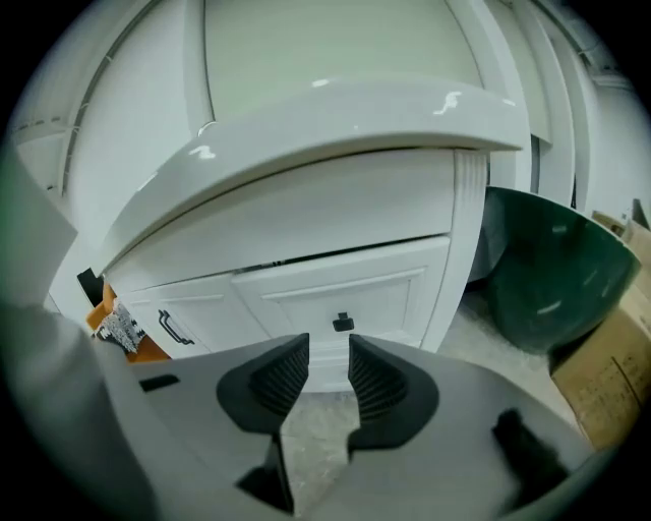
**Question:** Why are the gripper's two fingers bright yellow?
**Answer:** They aren't yellow; the gripper's fingers are black.

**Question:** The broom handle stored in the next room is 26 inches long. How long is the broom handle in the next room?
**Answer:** 26 inches

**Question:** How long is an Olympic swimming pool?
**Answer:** 50 metres

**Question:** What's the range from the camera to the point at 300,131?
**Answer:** 0.085 metres

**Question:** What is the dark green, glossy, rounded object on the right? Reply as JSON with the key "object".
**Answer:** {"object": "a large bowl or basin"}

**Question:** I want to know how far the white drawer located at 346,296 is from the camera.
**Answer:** 0.199 metres

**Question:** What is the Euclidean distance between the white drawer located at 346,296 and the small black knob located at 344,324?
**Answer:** 0.049 metres

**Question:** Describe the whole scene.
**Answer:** A wide, fisheye view shows a glossy white cabinet with a curved-looking top and panelled fronts, with the black fingers of a gripper in the foreground. To the right are a glossy rounded container and a cardboard box, and something orange sits at the left.

